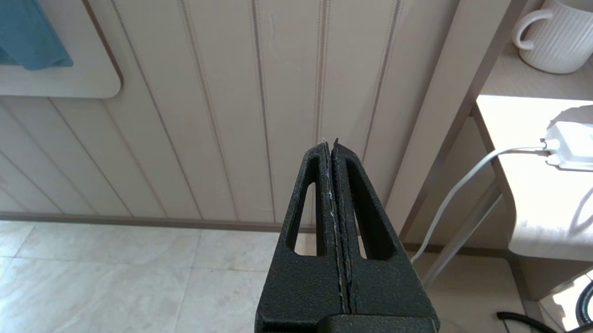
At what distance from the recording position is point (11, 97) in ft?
2.84

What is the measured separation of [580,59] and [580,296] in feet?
2.79

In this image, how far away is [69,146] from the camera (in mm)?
992

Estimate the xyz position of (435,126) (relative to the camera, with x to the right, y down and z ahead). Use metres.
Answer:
(0.249, -0.073, 0.591)

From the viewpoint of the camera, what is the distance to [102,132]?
92.8cm

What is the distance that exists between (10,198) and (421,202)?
59.28 inches

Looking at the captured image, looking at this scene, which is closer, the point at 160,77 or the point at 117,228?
the point at 160,77

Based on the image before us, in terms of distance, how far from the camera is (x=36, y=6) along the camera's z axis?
0.64 metres

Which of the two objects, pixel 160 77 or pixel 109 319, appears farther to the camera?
pixel 109 319

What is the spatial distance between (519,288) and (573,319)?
0.496 feet

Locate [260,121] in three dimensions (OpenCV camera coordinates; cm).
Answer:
(-9.0, -11.2, 82.4)

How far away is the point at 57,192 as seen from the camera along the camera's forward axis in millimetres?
1215

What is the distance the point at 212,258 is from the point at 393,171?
692 millimetres

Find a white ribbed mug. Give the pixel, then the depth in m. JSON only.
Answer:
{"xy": [563, 30], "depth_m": 0.456}

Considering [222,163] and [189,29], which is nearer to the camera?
[189,29]

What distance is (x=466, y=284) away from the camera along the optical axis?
3.401 feet

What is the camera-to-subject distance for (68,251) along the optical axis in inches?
49.11

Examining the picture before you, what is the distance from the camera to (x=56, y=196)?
4.059 feet
